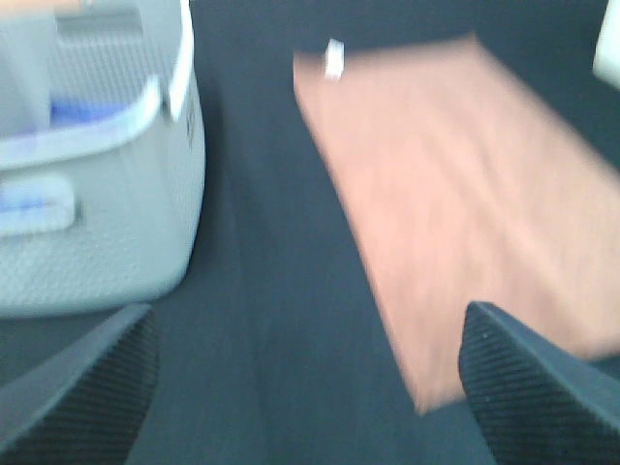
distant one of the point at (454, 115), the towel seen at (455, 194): the point at (454, 115)
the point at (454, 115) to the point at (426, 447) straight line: 47.1 cm
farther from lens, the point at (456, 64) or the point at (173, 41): the point at (456, 64)
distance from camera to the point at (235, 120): 69.6 cm
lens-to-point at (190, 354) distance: 42.6 cm
